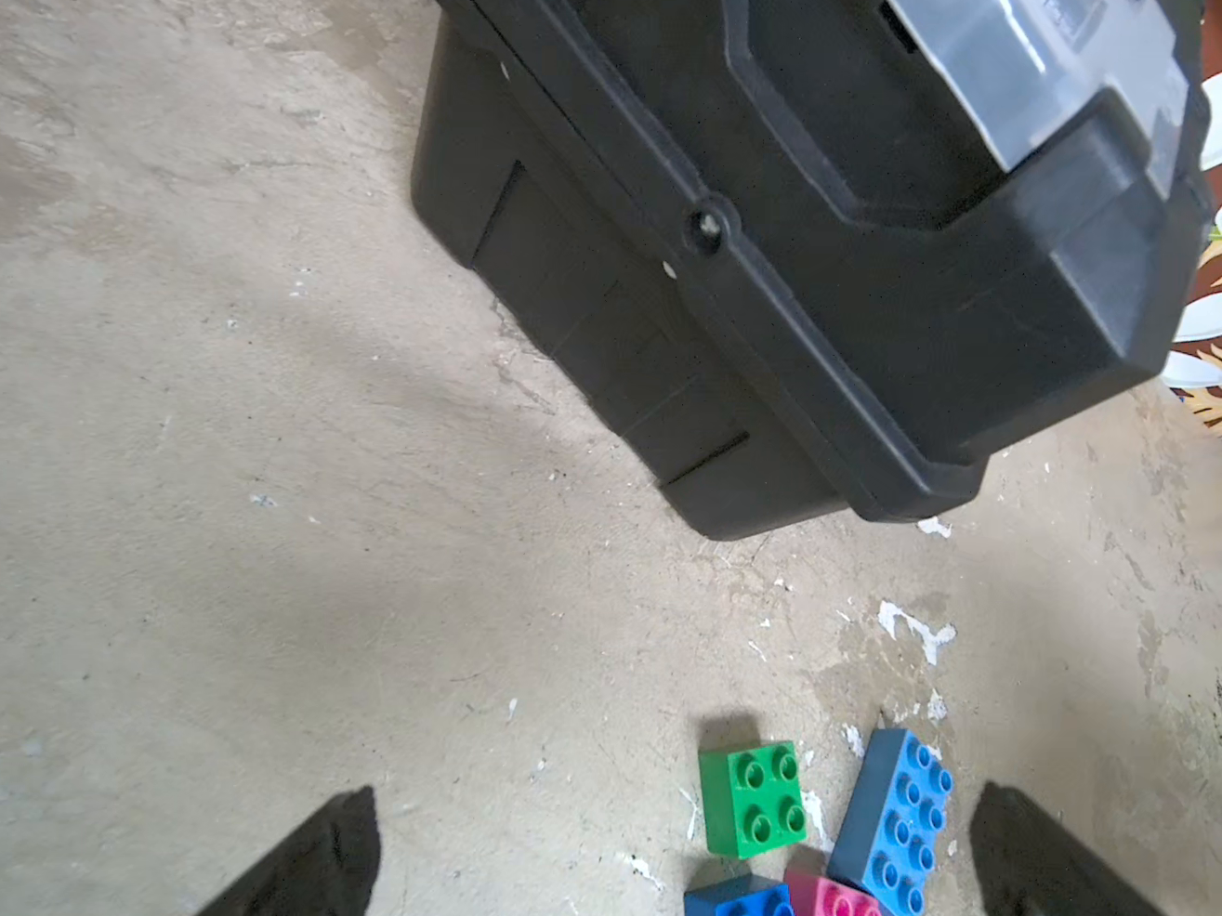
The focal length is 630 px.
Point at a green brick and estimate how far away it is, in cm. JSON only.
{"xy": [755, 818], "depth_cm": 21.5}
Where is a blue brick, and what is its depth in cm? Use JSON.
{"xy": [886, 853], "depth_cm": 24.7}
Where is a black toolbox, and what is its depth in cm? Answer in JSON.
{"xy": [823, 300], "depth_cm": 15.9}
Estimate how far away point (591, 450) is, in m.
0.249
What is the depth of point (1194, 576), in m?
0.566
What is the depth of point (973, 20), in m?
0.118
